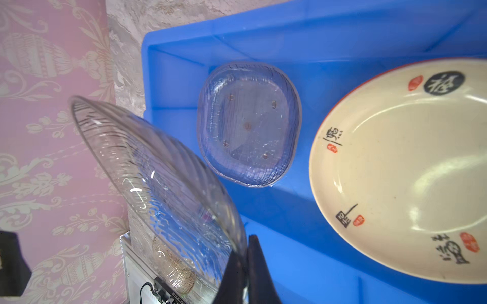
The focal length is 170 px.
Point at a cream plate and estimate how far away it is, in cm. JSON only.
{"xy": [398, 158], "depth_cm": 14.5}
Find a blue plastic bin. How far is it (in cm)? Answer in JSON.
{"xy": [332, 42], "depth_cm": 13.3}
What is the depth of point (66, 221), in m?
0.47
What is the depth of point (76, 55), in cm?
42.4
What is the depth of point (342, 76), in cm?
17.7
